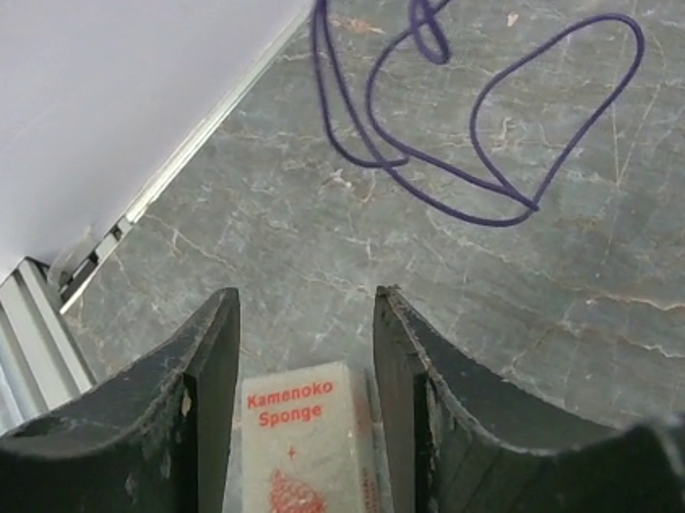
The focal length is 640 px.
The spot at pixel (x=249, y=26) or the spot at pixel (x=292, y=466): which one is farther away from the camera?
The spot at pixel (x=249, y=26)
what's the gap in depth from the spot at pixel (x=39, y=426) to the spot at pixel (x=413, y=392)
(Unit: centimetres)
Roughly 2.3 cm
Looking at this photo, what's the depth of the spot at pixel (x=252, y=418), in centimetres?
Roughly 35.3 cm
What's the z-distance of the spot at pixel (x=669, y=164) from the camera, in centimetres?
Roughly 32.7 cm
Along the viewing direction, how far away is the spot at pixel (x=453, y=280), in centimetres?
Roughly 35.8 cm
